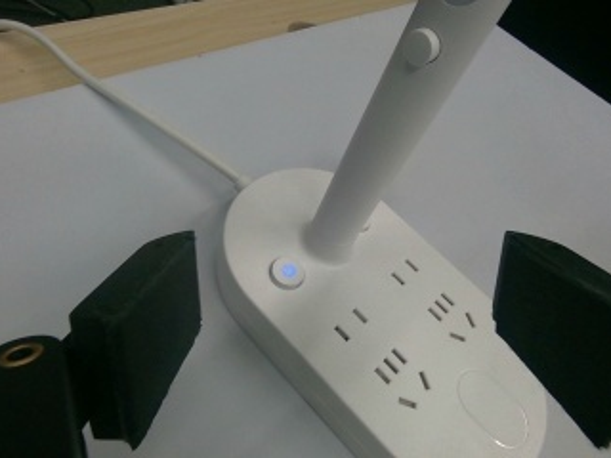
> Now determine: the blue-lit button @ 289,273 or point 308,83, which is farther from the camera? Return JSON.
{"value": "point 308,83"}
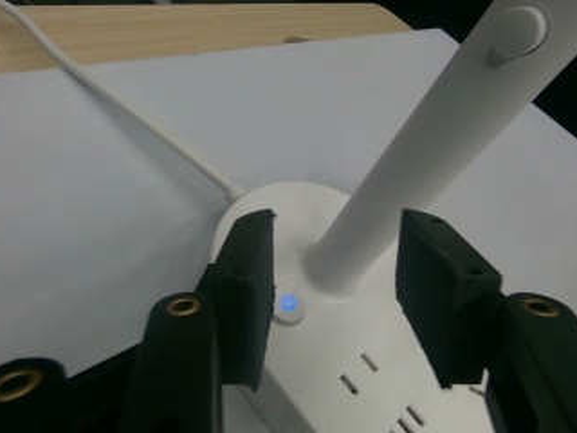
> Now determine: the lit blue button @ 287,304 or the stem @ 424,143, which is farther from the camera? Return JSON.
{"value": "lit blue button"}
